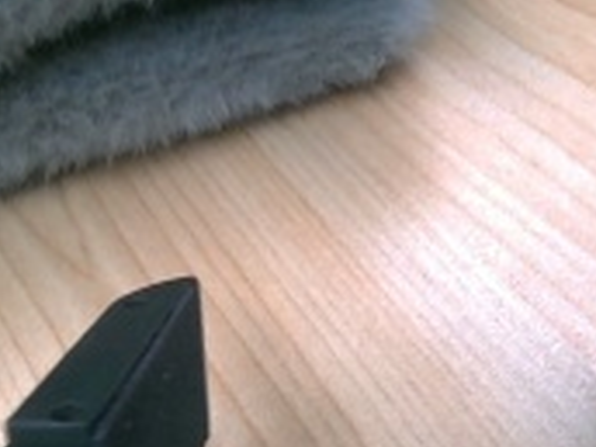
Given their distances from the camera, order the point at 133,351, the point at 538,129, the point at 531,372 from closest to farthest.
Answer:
the point at 133,351 < the point at 531,372 < the point at 538,129

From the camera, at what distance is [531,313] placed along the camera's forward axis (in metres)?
0.117

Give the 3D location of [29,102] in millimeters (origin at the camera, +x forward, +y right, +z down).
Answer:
(137, -46, -21)

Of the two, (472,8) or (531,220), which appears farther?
(472,8)

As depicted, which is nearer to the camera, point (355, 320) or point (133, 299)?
point (133, 299)

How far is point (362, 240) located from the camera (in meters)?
0.129

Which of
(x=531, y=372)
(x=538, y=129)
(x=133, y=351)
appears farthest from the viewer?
(x=538, y=129)

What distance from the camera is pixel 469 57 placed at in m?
0.148

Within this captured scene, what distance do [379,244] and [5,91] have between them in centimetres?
6.9

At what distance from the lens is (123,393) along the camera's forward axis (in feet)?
0.230

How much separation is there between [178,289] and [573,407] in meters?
0.061

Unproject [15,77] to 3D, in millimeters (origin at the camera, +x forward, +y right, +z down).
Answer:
(136, -48, -25)

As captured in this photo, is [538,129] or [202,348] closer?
[202,348]

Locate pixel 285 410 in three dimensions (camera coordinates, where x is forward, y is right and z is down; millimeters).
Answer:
(114, -2, 28)

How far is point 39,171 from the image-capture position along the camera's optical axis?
0.143 m

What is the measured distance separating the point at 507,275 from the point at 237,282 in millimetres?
45

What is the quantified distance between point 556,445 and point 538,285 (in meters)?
0.027

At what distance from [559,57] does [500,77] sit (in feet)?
0.042

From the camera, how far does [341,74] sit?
144 millimetres

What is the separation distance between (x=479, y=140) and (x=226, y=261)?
0.167 ft

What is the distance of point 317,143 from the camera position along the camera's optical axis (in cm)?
14.1

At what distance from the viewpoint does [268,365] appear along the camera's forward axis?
0.387ft

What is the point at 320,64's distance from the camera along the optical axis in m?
0.142
